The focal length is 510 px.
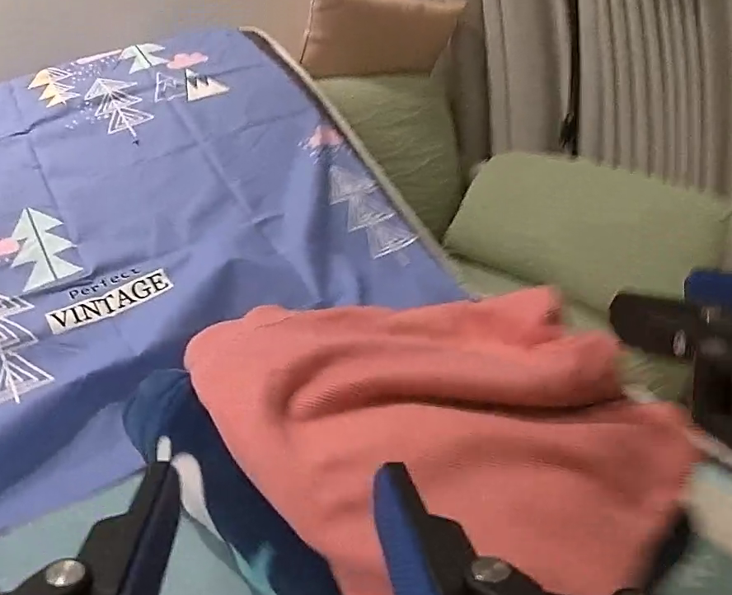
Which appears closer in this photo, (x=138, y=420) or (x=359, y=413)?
(x=359, y=413)

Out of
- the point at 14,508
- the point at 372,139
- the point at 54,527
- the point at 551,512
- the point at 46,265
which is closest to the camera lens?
the point at 551,512

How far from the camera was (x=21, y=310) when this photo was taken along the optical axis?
0.52 m

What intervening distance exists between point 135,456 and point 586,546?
410mm

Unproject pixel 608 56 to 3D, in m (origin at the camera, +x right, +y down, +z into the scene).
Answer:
(0.519, -0.499, 0.880)

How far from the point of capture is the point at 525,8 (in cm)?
101.1

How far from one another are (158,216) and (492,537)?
0.67 m

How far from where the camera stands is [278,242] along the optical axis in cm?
72.9

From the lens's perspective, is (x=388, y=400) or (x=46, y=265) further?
(x=46, y=265)

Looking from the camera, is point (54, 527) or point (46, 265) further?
point (46, 265)

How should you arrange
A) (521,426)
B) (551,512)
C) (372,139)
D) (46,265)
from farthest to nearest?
(372,139), (46,265), (521,426), (551,512)

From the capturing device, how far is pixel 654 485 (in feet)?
0.66

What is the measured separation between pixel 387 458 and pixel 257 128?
782 millimetres

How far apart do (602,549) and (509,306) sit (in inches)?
5.68

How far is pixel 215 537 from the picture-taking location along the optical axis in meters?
0.28

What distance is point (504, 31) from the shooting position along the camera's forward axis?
1067 mm

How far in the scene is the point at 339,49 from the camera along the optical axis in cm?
101.9

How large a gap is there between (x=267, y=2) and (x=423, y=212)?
62.1 centimetres

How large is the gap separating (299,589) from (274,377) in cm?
10.0

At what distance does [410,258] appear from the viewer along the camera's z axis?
32.01 inches

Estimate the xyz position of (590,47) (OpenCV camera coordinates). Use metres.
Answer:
(0.496, -0.532, 0.913)

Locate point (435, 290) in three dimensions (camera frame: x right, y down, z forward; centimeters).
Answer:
(10.6, -1.2, 76.7)

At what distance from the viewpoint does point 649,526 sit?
0.600 feet
